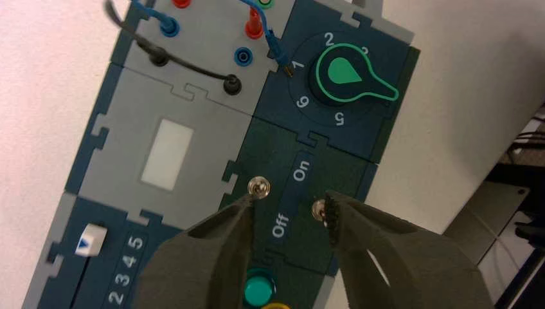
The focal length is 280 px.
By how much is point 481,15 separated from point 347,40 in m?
0.226

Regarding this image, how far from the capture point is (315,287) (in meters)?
0.228

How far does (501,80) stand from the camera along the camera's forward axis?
1.087ft

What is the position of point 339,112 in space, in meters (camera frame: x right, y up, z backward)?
(0.053, 0.034, -0.220)

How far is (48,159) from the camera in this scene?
0.278m

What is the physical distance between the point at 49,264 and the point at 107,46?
0.204 metres

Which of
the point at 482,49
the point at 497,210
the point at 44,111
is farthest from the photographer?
the point at 497,210

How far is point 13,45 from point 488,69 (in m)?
0.511

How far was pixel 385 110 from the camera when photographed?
22.5cm

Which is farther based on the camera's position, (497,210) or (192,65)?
(497,210)

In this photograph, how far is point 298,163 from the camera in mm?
219

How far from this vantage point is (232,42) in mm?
207

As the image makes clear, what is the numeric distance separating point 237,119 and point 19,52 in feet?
0.783

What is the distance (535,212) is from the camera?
418 mm

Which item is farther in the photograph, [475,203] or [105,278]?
[475,203]

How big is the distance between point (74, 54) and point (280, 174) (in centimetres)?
24.1

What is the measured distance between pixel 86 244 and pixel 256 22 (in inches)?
7.75

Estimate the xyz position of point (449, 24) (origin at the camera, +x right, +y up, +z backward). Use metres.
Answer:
(0.206, 0.152, -0.319)

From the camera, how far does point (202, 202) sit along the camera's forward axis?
8.37 inches

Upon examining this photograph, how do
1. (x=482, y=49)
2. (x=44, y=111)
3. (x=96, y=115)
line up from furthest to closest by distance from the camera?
1. (x=482, y=49)
2. (x=44, y=111)
3. (x=96, y=115)

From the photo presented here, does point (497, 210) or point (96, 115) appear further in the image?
point (497, 210)

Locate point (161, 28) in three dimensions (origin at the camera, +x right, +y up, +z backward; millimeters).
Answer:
(-78, 91, -197)

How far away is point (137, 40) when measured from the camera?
196 mm
